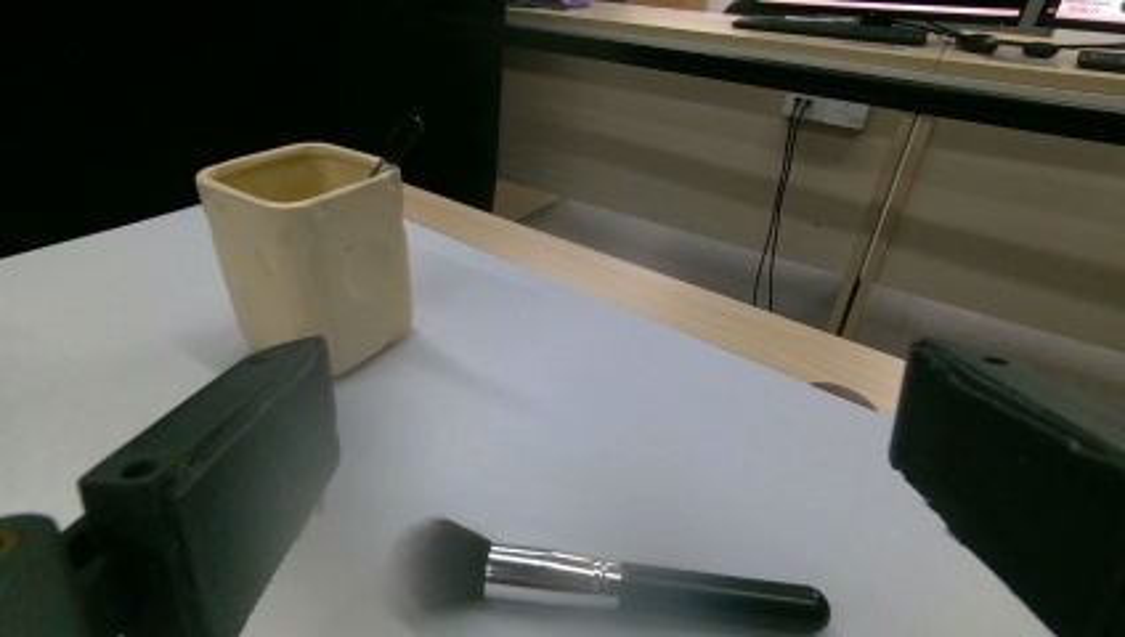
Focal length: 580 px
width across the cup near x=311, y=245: 9.8 cm
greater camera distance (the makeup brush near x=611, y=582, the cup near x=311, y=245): the cup
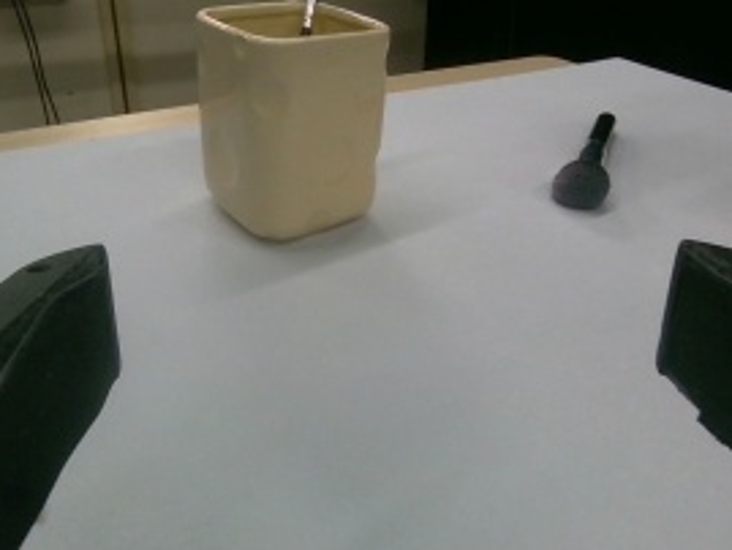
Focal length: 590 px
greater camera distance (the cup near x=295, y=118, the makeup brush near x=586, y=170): the makeup brush
